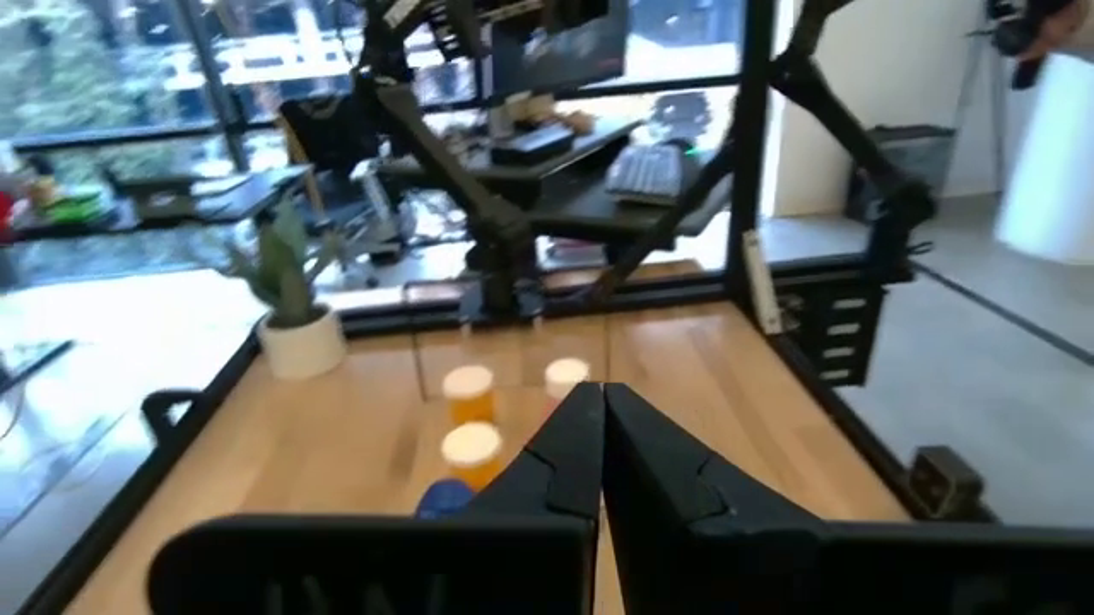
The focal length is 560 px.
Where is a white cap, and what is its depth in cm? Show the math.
Pixel: (472, 441)
Endpoints: (445, 457), (497, 431)
Apparent span = √((497 - 445)² + (457 - 431)²) = 58 px
Physical span ≈ 4.6 cm
Depth = focal length × physical span / apparent span = 560 × 4.6 / 58 = 44.4 cm
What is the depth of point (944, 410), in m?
1.792
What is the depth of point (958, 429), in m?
1.702
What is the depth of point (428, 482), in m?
0.574
